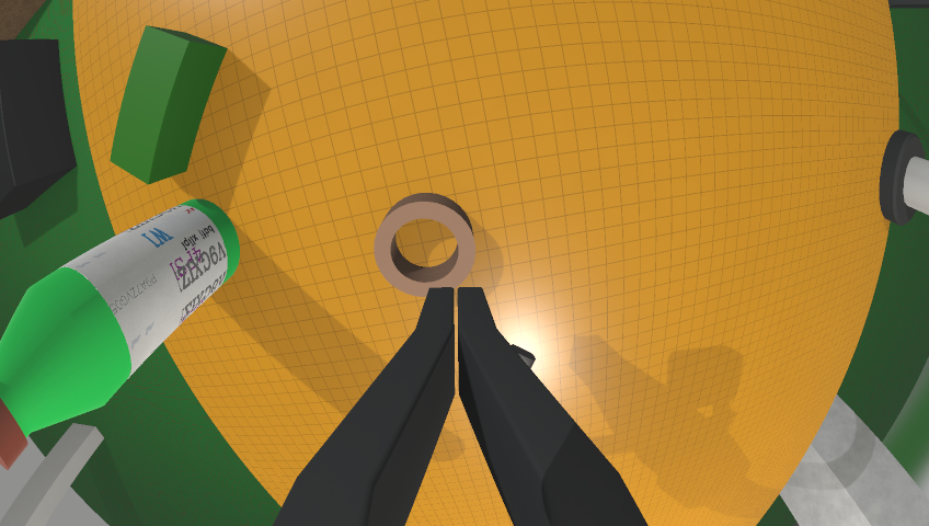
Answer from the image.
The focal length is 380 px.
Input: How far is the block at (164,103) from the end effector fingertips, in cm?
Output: 16.4 cm
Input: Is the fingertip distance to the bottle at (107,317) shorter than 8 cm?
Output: No
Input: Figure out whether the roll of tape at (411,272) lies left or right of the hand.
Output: Left
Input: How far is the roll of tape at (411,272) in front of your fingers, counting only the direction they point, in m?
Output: 0.077 m
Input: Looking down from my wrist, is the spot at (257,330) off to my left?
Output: Yes
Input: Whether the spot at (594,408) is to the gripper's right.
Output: Yes
